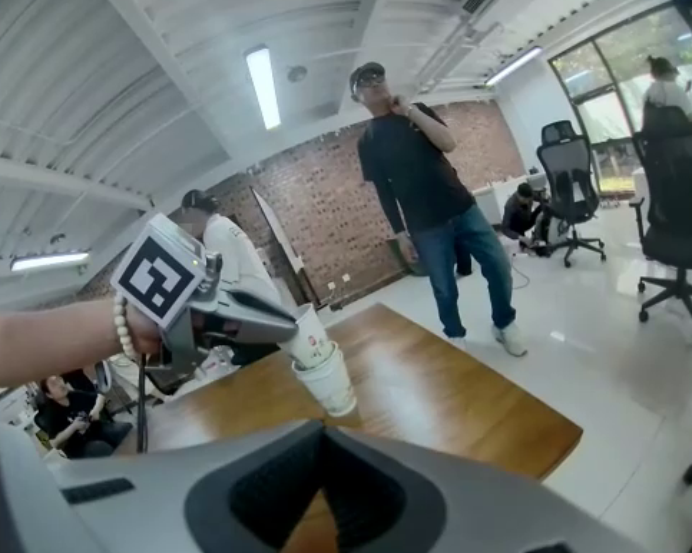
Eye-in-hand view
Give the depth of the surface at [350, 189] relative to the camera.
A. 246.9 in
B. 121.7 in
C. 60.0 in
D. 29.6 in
B
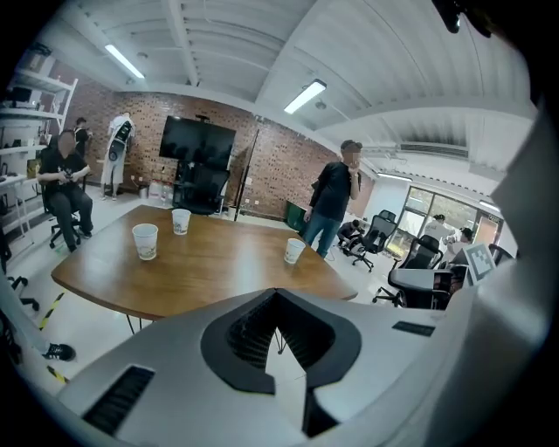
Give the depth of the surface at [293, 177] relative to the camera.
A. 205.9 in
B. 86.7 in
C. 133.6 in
C
